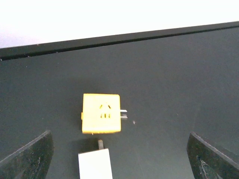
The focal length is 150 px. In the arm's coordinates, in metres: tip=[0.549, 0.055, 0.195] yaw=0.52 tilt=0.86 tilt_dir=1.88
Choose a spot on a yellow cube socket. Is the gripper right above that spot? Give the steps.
Yellow cube socket: pixel (101, 113)
Going straight down, the gripper lands at: (97, 146)
Error right in the image ≈ -0.001 m
Error up in the image ≈ 0.047 m
Image right, in the arm's axes = (cos(yaw), sin(yaw)) = (cos(0.52), sin(0.52)) = (0.868, 0.497)
Image up, in the arm's axes = (-sin(yaw), cos(yaw)) = (-0.497, 0.868)
Move = error right · image right + error up · image up = -0.001 · (0.868, 0.497) + 0.047 · (-0.497, 0.868) = (-0.024, 0.040) m
Goal = tip + move = (0.549, 0.055) + (-0.024, 0.040) = (0.525, 0.095) m
Distance to move = √((-0.024)² + 0.040²) = 0.047 m
Lined up (within 0.02 m)? 0.047 ≥ 0.02, so no
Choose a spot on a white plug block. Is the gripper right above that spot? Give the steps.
White plug block: pixel (95, 163)
Going straight down, the gripper lands at: (97, 146)
Error right in the image ≈ -0.002 m
Error up in the image ≈ -0.026 m
Image right, in the arm's axes = (cos(yaw), sin(yaw)) = (cos(0.52), sin(0.52)) = (0.868, 0.497)
Image up, in the arm's axes = (-sin(yaw), cos(yaw)) = (-0.497, 0.868)
Move = error right · image right + error up · image up = -0.002 · (0.868, 0.497) + (-0.026) · (-0.497, 0.868) = (0.011, -0.024) m
Goal = tip + move = (0.549, 0.055) + (0.011, -0.024) = (0.560, 0.031) m
Distance to move = √(0.011² + (-0.024)²) = 0.026 m
Lined up (within 0.02 m)? 0.026 ≥ 0.02, so no
